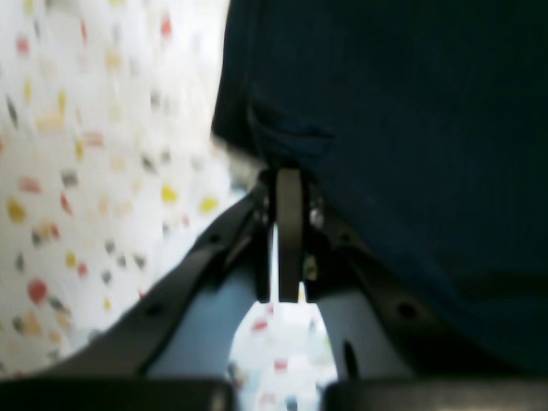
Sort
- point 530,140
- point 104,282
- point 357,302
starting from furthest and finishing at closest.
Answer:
1. point 104,282
2. point 530,140
3. point 357,302

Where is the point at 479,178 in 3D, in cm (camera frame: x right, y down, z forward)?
(11.0, -1.4, 16.2)

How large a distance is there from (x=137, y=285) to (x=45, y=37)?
161mm

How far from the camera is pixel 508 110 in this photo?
157 millimetres

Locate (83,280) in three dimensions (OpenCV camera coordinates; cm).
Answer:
(-12.0, 4.7, 19.7)

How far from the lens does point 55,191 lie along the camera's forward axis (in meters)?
0.197

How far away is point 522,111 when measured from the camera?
0.513ft

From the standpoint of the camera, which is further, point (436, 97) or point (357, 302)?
point (436, 97)

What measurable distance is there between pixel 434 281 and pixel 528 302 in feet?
0.172

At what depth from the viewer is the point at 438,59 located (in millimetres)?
156

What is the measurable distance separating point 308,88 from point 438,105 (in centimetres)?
6.8

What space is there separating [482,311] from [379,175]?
0.095m

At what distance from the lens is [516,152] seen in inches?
6.25

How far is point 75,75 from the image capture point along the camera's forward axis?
0.628 ft

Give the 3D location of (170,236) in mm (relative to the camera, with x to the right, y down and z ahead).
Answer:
(-63, 19, 190)

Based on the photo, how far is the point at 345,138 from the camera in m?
0.163

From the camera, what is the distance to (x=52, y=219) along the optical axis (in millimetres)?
198

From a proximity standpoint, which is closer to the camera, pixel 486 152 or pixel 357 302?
pixel 357 302

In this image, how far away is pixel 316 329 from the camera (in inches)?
7.18

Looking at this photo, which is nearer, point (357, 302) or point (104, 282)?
point (357, 302)

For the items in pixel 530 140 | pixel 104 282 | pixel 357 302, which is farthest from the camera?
pixel 104 282

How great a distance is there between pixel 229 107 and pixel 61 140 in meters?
0.109

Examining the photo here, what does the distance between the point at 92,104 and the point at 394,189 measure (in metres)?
0.184
